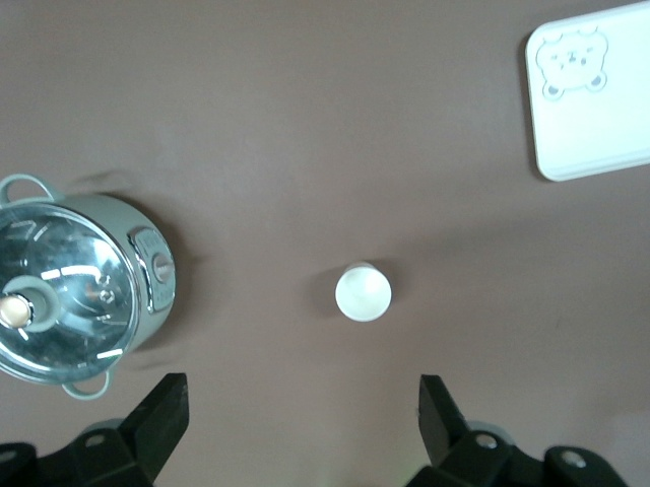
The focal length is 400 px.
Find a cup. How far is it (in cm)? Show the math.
Position in the image: (364, 293)
Opposite edges: (340, 278), (386, 309)
Size in pixels = sqrt((386 - 340)^2 + (309 - 278)^2) = 55 px
True size ≈ 7.7 cm
Depth = focal length * true size / size in pixels = 400 * 7.7 / 55 = 56.0 cm
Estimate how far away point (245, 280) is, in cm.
63.2
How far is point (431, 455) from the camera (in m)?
0.139
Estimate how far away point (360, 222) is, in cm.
61.3
